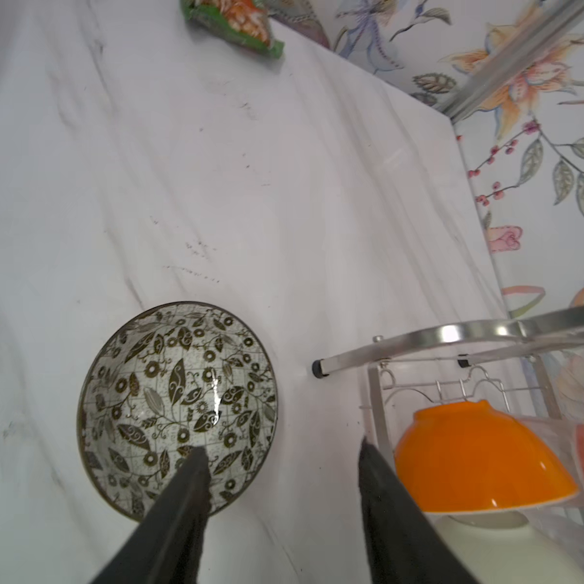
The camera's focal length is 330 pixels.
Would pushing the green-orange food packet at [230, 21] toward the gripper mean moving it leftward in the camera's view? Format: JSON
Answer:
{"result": "no"}
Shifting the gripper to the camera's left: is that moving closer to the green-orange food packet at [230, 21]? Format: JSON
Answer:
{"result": "yes"}
